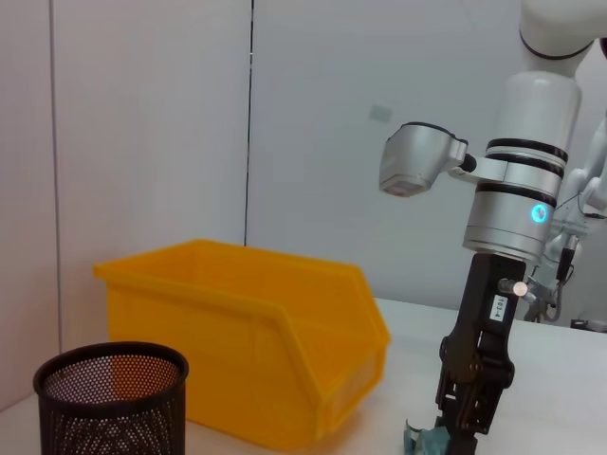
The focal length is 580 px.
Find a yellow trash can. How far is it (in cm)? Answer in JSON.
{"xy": [247, 341], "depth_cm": 41.9}
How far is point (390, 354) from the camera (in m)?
0.628
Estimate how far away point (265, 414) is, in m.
0.428
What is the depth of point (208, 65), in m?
0.732
